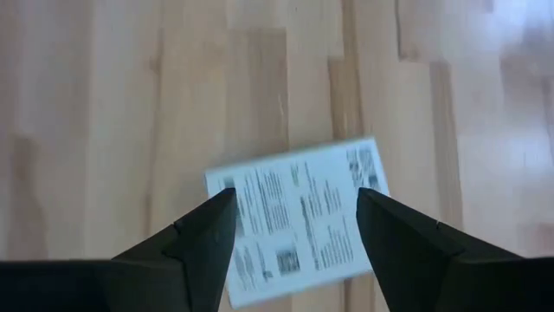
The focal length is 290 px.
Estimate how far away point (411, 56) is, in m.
0.22
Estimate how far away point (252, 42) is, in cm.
20.8
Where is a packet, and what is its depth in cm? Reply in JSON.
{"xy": [299, 220], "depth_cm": 18.1}
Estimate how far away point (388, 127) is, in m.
0.21
